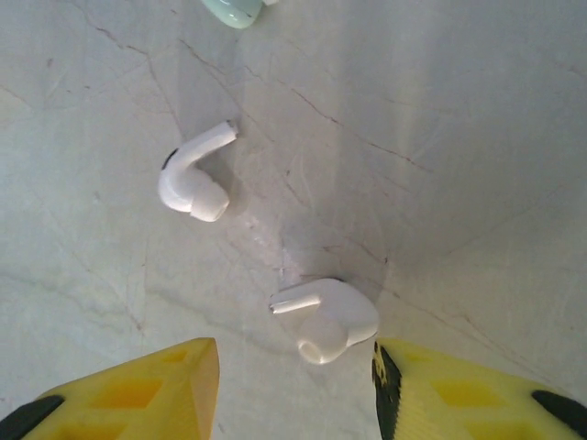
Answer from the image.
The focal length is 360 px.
> What's the distance between the gripper's fingertips and the white earbud at (330, 321)? Use a full sentence.
The white earbud at (330, 321) lies roughly 1.3 centimeters from the fingertips.
